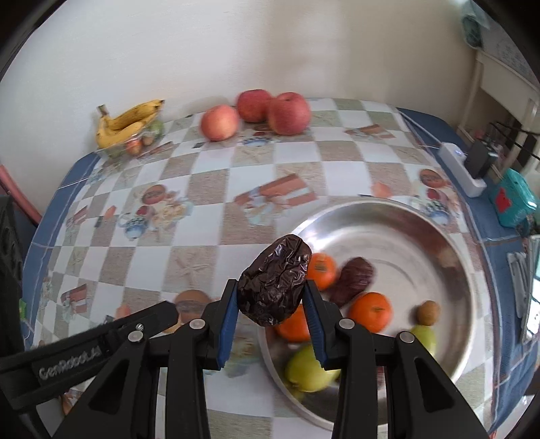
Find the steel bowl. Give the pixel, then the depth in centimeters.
(388, 216), 20.2 cm
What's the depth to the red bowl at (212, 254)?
not in frame
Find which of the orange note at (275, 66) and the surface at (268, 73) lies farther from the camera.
not in the image
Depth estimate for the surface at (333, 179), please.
25.5 cm
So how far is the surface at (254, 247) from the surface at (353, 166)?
17.4 cm
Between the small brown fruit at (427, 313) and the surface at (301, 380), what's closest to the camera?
the surface at (301, 380)
